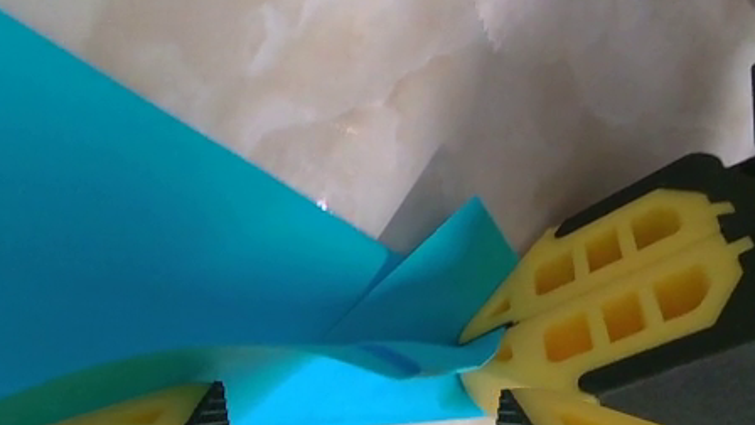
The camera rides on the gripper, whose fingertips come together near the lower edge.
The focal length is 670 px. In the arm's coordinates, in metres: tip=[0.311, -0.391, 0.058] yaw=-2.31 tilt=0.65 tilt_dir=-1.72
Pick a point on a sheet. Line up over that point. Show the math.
Sheet: at (49, 272)
Going straight down, the gripper lands at: (255, 336)
Error right in the image ≈ -0.036 m
Error up in the image ≈ 0.017 m
Image right, in the arm's axes = (cos(yaw), sin(yaw)) = (cos(-2.31), sin(-2.31)) = (-0.674, -0.739)
Image up, in the arm's axes = (-sin(yaw), cos(yaw)) = (0.739, -0.674)
Move = error right * image right + error up * image up = -0.036 * (-0.674, -0.739) + 0.017 * (0.739, -0.674) = (0.037, 0.015) m
Target = tip + move = (0.311, -0.391) + (0.037, 0.015) = (0.348, -0.376) m
Length of the move = sqrt(0.037^2 + 0.015^2) = 0.040 m
Lined up to begin with (within 0.02 m)? 0.040 >= 0.02, so no
